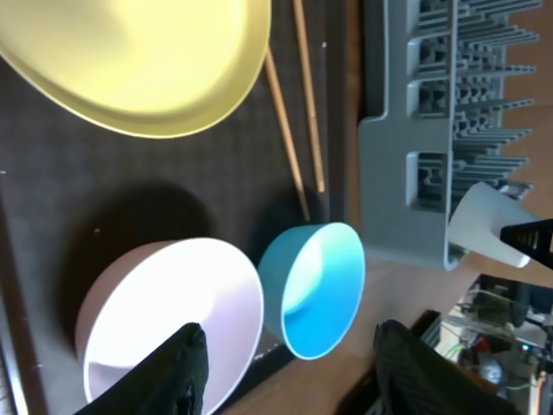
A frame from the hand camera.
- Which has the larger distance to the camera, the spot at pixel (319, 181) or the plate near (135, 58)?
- the spot at pixel (319, 181)
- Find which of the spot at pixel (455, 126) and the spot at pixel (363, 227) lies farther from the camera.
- the spot at pixel (455, 126)
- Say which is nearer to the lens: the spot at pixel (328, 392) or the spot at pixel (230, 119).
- the spot at pixel (230, 119)
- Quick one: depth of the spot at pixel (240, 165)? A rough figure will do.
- 12 inches
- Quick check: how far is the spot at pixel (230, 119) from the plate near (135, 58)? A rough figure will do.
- 3 inches
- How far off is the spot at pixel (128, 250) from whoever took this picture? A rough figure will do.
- 9 inches
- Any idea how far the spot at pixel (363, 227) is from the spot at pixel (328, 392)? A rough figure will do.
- 8 inches
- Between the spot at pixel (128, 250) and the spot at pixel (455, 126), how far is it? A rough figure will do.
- 21 inches
